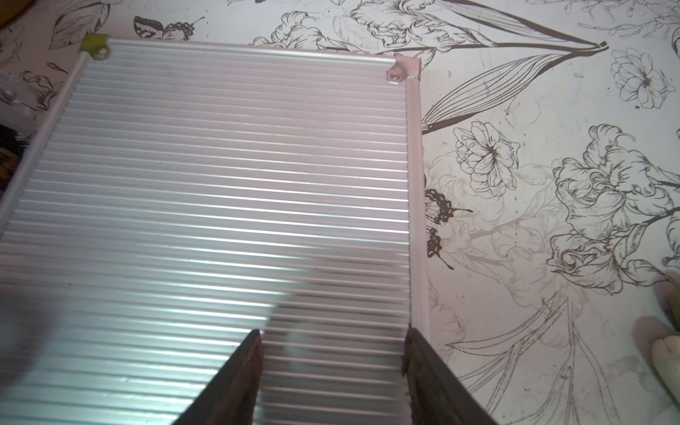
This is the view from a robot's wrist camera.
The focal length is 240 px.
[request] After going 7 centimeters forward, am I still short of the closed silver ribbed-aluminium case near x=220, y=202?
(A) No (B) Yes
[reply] A
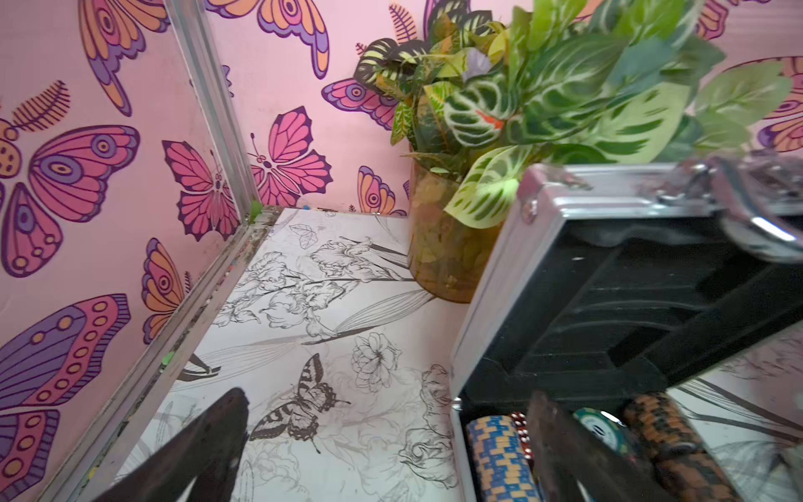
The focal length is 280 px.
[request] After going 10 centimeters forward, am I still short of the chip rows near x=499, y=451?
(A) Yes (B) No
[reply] B
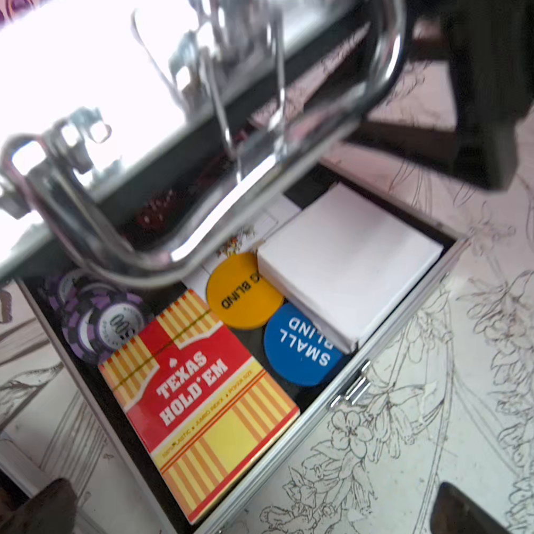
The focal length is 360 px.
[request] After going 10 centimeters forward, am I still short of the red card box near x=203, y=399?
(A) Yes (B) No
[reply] B
